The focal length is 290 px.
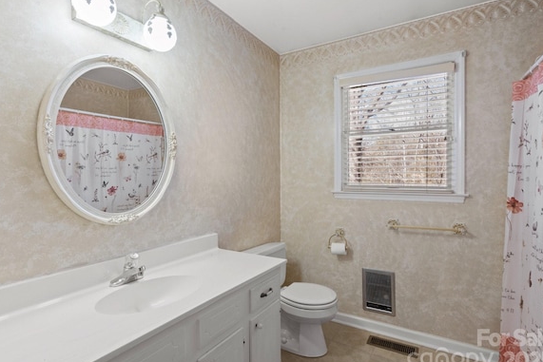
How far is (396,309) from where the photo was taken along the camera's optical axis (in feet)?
7.75

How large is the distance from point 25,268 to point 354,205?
7.14 feet

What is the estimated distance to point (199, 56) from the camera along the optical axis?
1892 millimetres

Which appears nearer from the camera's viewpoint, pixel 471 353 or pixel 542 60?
pixel 542 60

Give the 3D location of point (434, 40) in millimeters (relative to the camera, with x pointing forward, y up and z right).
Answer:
(2191, 1064, 1229)

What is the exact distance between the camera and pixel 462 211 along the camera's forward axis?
2.12 m

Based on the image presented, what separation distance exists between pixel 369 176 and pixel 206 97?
1466 millimetres

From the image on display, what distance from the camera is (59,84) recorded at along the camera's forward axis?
1190 mm

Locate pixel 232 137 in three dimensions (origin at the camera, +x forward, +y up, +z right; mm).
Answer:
(2180, 330, -294)

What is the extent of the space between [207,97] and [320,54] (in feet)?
4.11

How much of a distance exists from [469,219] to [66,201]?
8.13ft

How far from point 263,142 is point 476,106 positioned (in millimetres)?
1624

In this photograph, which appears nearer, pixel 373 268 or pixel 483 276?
pixel 483 276

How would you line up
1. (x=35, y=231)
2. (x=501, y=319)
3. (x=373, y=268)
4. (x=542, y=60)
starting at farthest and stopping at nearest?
(x=373, y=268) → (x=501, y=319) → (x=542, y=60) → (x=35, y=231)

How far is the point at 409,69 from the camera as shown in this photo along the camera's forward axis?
2274mm

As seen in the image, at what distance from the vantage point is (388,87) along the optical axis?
2375 mm

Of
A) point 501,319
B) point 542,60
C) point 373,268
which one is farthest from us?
point 373,268

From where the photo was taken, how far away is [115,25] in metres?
1.39

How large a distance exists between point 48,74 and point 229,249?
4.87 ft

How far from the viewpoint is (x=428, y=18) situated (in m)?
2.20

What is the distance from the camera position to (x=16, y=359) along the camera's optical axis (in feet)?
2.61

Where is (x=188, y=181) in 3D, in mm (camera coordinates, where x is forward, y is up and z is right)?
(1810, -6, -518)
